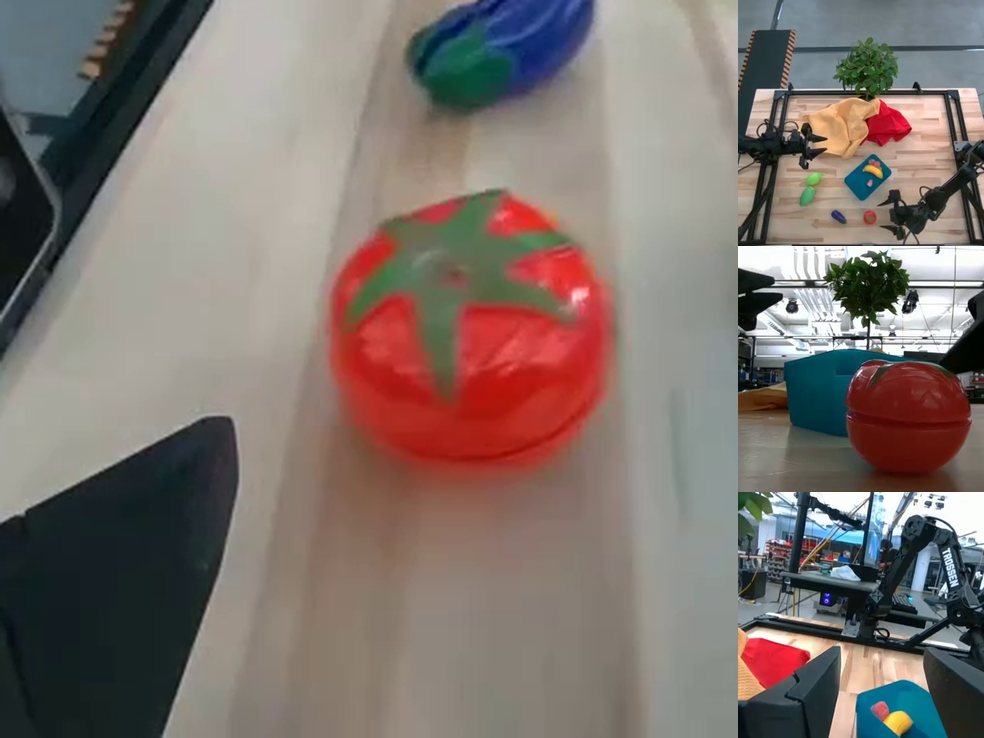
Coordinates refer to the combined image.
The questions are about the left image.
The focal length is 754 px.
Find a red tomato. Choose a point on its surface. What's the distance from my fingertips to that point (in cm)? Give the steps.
Where the fingertips would meet: at (514, 451), depth ≈ 10.9 cm
Red tomato: at (468, 330), depth ≈ 12.6 cm
Forward = object depth - fingertip depth = 12.6 - 10.9 = 1.7 cm
Right of the fingertips ≈ -0.6 cm
Down from the fingertips ≈ -1.7 cm
Total distance = √(forward² + right² + down²) = √(1.7² + (-0.6)² + (-1.7)²) = 2.5 cm
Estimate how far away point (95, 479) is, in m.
0.085
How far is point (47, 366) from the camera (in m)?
0.165
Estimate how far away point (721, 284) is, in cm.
20.0
